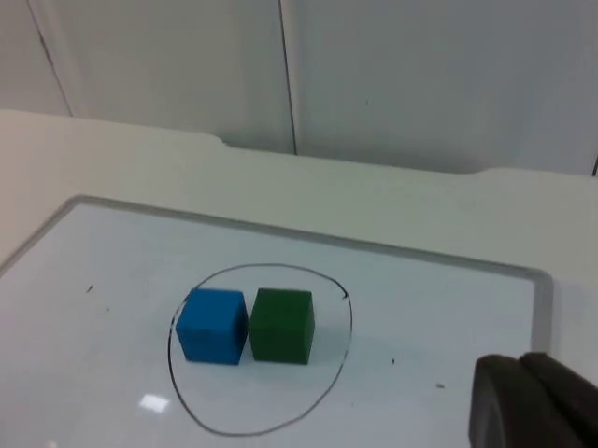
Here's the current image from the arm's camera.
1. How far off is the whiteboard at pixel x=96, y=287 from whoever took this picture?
619 mm
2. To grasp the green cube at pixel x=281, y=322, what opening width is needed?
62 mm
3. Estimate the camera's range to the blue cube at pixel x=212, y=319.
500 mm
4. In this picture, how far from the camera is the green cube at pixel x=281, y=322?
489 mm
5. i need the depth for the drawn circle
593 mm
